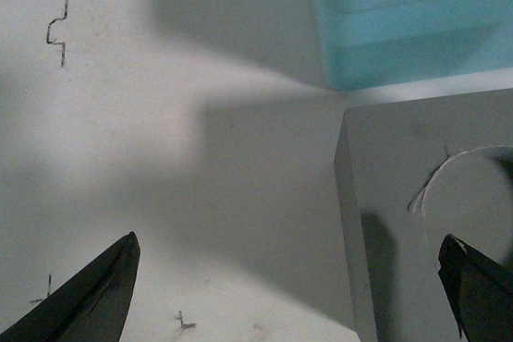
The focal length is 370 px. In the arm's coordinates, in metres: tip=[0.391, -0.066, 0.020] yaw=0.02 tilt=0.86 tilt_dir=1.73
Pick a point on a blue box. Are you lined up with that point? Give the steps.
Blue box: at (415, 6)
Where the gripper would land if lowered straight down: (292, 261)
Offset right in the picture ~ 0.050 m
Offset up in the picture ~ 0.084 m
Picture right, in the arm's axes = (cos(yaw), sin(yaw)) = (cos(0.02), sin(0.02)) = (1.000, 0.020)
Picture up, in the arm's axes = (-sin(yaw), cos(yaw)) = (-0.020, 1.000)
Move = offset right * picture right + offset up * picture up = 0.050 * (1.000, 0.020) + 0.084 * (-0.020, 1.000) = (0.048, 0.085) m
Target = tip + move = (0.391, -0.066) + (0.048, 0.085) = (0.439, 0.019) m
Length of the move = sqrt(0.048**2 + 0.085**2) = 0.098 m
Lined up (within 0.02 m)? 0.098 >= 0.02, so no
